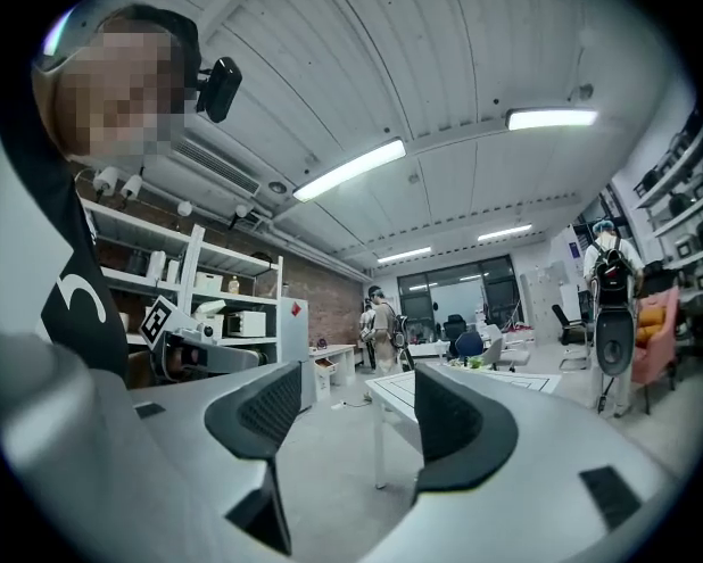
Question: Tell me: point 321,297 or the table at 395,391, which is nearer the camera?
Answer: The table at 395,391.

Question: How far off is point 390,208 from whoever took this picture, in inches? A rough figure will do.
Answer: 107 inches.

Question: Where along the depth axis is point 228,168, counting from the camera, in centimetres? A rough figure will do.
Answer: 138 centimetres.

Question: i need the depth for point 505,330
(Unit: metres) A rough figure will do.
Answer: 3.64 metres.

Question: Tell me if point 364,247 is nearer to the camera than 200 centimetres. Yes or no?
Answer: No.

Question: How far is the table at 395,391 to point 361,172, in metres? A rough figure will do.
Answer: 1.79 metres.

